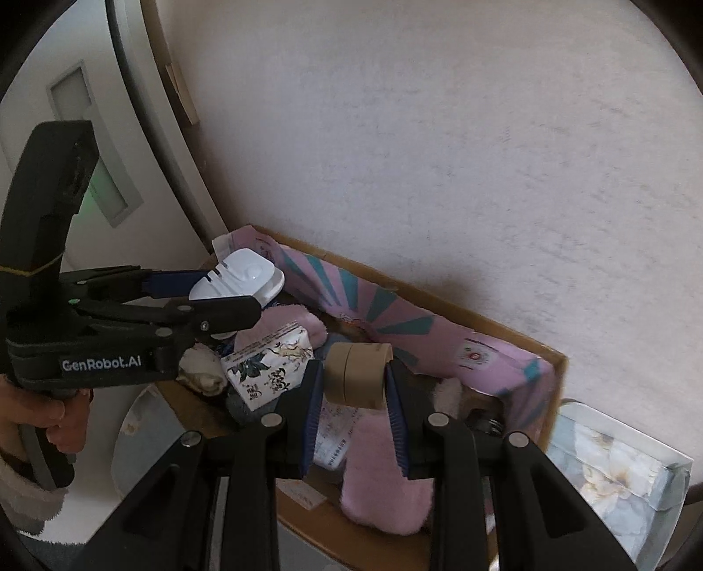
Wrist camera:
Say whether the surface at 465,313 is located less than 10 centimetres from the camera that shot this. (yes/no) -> No
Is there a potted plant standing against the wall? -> No, there isn't one.
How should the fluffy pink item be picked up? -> Pinch it gently and lift straight up.
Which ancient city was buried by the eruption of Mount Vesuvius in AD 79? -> Pompeii
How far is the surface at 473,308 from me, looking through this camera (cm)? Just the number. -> 16.7
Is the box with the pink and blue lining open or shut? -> The box is open at the top.
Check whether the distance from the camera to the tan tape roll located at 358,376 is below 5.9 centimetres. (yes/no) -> No
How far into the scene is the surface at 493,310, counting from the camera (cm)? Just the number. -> 15.7
